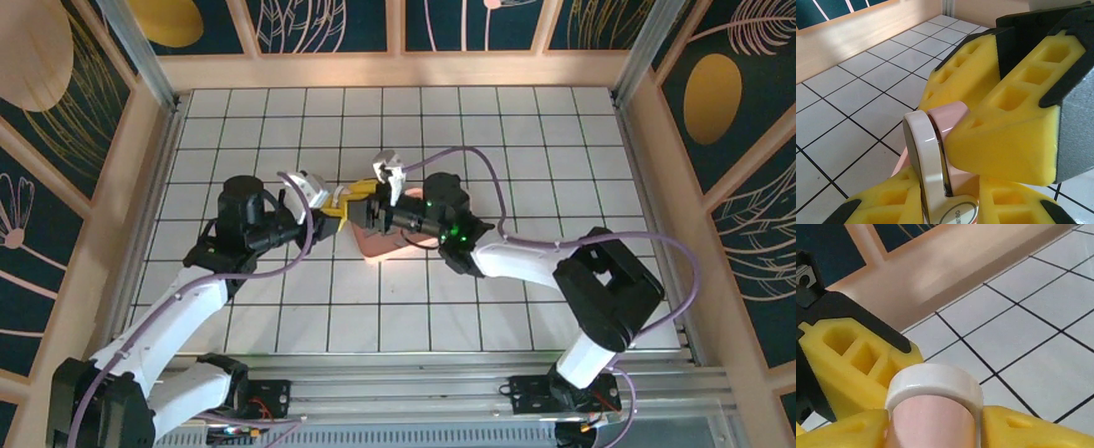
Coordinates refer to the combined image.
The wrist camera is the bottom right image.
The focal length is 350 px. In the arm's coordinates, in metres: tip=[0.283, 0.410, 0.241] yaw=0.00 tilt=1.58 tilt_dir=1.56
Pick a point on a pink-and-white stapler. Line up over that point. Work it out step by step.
Pink-and-white stapler: pixel (931, 421)
Going straight down, the gripper lands at: (934, 425)
Gap right in the image ≈ 0.003 m
Gap up in the image ≈ -0.010 m
Image right, in the arm's axes = (cos(yaw), sin(yaw)) = (cos(0.00), sin(0.00)) = (1.000, 0.000)
Image up, in the arm's axes = (-sin(yaw), cos(yaw)) = (0.000, 1.000)
Move = gap right × image right + gap up × image up = 0.003 × (1.000, 0.000) + (-0.010) × (0.000, 1.000) = (0.003, -0.010) m
New position = tip + move = (0.283, 0.410) + (0.003, -0.010) = (0.286, 0.400) m
Length of the move = √(0.003² + (-0.010)²) = 0.010 m
Lined up before the move (within 0.02 m)? 0.010 < 0.02, so yes
